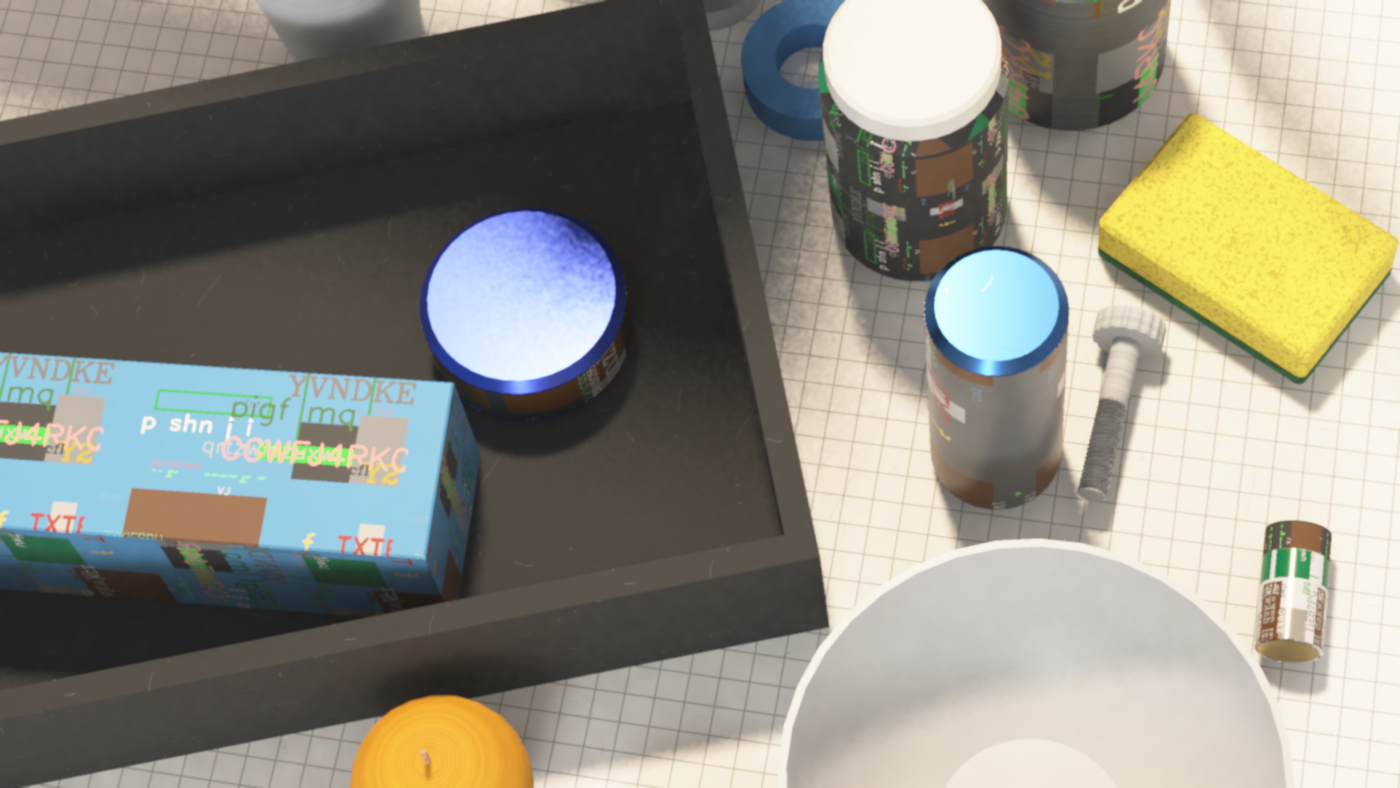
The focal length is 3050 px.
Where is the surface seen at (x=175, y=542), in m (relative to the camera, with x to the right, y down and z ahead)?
(-0.201, 0.057, 1.170)

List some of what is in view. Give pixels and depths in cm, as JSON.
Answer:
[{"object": "bolt", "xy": [1125, 348], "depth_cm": 122.6}]

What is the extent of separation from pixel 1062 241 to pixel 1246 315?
0.299 feet

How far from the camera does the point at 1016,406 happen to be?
113.1cm

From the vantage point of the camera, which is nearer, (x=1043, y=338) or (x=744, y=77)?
(x=1043, y=338)

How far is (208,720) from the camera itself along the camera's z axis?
1.179 meters

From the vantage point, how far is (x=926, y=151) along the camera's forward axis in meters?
1.166

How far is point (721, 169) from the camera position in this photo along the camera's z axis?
121.4 cm

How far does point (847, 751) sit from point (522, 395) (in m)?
0.199

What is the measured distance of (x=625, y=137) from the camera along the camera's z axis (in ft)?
4.287

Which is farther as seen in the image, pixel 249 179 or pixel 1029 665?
pixel 249 179

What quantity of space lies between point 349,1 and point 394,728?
311 millimetres

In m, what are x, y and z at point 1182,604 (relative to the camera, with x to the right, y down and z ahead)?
(0.179, 0.078, 1.129)

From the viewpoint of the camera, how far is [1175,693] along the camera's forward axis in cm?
115.5

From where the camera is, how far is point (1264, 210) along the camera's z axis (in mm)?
1237

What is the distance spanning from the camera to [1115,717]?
3.842 feet

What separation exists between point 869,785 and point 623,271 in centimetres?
25.2
